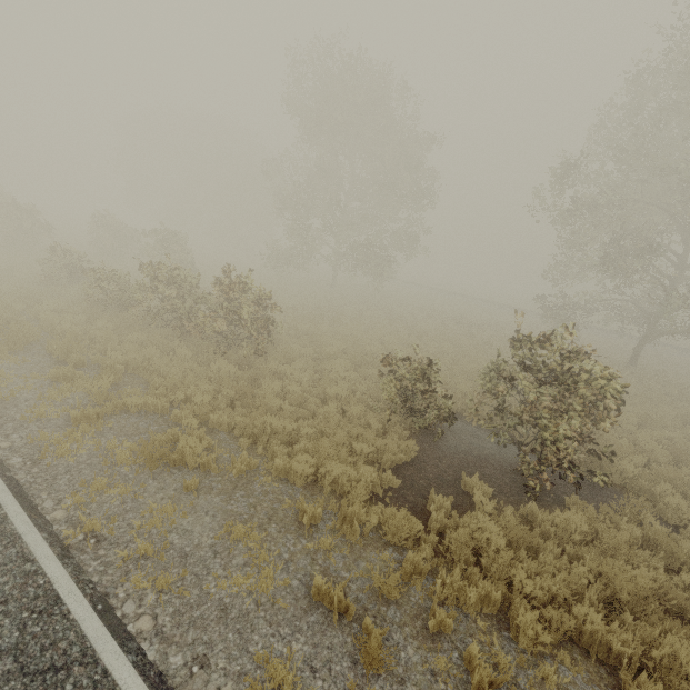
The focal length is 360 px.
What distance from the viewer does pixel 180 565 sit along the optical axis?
4.88m

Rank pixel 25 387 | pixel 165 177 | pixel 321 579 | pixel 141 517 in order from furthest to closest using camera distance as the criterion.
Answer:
pixel 165 177 > pixel 25 387 > pixel 141 517 > pixel 321 579

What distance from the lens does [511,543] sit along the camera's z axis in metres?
6.50

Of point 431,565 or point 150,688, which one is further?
point 431,565

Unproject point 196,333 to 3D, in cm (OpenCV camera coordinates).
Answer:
(-535, -40, 1270)

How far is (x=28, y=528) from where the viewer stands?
480 centimetres

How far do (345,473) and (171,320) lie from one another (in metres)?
10.0

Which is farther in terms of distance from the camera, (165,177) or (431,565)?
(165,177)

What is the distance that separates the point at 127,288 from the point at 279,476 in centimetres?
1160

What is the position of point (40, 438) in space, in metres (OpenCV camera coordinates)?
(-5.77, 1.77, 6.69)

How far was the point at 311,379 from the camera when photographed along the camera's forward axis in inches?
461

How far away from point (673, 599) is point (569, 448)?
2.62 m

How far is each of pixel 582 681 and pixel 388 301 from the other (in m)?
27.0

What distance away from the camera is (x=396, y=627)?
4633 mm

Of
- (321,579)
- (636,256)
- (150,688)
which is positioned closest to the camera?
(150,688)

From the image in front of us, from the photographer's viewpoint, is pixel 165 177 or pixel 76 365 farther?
pixel 165 177

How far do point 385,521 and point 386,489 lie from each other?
1.12m

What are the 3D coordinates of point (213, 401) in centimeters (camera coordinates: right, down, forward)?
(-335, 145, 906)

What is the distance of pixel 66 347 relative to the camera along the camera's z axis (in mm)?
9897

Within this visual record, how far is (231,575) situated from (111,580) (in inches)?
57.4

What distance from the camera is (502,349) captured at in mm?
20436
